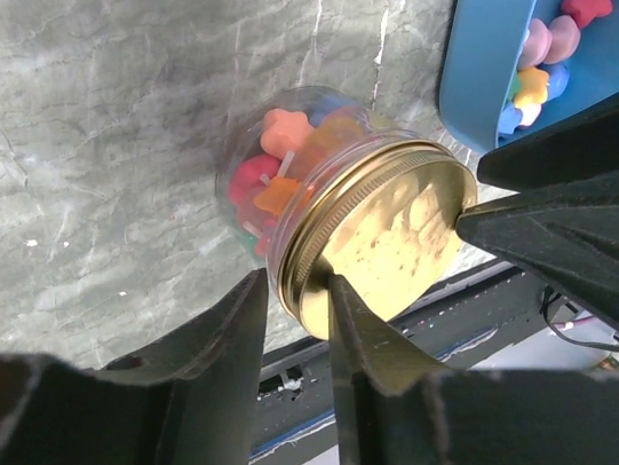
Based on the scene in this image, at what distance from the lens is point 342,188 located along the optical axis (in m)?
0.138

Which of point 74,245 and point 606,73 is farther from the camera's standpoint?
point 606,73

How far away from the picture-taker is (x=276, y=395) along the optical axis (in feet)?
0.996

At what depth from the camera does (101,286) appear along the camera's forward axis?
189mm

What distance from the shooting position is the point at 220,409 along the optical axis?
77mm

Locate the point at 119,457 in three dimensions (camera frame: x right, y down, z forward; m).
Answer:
(-0.020, 0.023, 0.046)

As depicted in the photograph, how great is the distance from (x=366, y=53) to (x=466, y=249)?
18.7 cm

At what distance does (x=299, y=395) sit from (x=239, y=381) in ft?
0.769

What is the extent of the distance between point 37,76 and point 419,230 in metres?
0.135

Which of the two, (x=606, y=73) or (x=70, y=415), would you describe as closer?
(x=70, y=415)

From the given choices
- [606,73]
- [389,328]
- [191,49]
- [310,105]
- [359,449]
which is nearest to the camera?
[359,449]

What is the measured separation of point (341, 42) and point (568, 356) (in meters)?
0.658

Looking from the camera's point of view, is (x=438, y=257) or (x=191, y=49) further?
(x=438, y=257)

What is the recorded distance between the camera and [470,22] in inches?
7.49

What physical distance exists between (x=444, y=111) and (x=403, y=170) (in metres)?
0.098

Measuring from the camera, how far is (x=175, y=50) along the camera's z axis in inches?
5.99

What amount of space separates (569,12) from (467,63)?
0.081 metres

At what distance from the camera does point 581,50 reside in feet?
0.795

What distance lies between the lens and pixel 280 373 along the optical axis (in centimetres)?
30.5

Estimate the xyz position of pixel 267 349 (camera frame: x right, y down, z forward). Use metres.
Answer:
(-0.026, 0.071, 0.273)

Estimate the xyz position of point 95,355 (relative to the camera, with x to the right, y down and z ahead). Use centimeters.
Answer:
(-9.9, 5.7, 20.8)

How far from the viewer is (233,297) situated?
11.7 cm

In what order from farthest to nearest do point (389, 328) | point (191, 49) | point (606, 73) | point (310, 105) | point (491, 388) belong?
point (606, 73) > point (310, 105) > point (191, 49) > point (389, 328) > point (491, 388)
